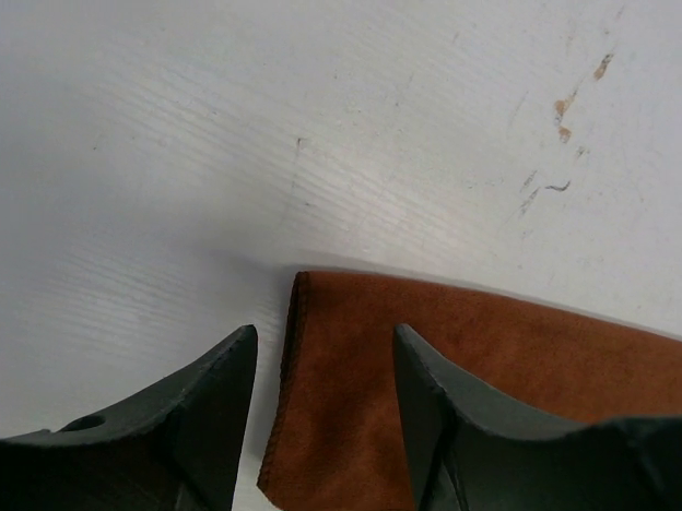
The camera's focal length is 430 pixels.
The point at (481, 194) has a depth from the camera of 0.22 meters.
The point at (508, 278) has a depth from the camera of 0.23 meters.
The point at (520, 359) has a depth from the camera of 0.24 meters.
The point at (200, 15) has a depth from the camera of 0.17 meters.
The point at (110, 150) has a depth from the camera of 0.17 meters.
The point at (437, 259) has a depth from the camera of 0.22 meters.
